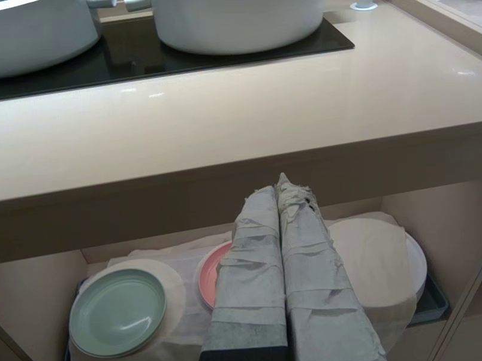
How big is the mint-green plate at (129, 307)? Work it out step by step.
Real span ~ 18.9 cm
Endpoints: (71, 337), (164, 291)
Apparent span = sqrt((164 - 71)**2 + (337 - 291)**2) = 104 px
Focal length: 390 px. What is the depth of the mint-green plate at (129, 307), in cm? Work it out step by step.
Depth = focal length * real span / apparent span = 390 * 18.9 / 104 = 70.9 cm
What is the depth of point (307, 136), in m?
0.44
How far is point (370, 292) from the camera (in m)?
0.76
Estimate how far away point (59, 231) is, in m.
0.44
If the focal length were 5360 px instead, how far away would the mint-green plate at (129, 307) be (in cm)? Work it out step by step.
Depth = focal length * real span / apparent span = 5360 * 18.9 / 104 = 974.1 cm
